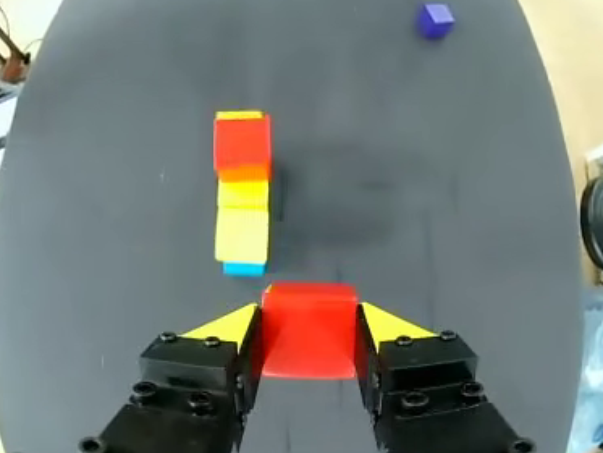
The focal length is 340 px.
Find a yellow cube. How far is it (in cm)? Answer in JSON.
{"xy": [243, 228], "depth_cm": 19.4}
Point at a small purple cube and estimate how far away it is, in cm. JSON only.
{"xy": [434, 16], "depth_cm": 34.0}
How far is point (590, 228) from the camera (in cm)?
78.2
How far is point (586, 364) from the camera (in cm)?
68.3
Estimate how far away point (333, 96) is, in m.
0.327
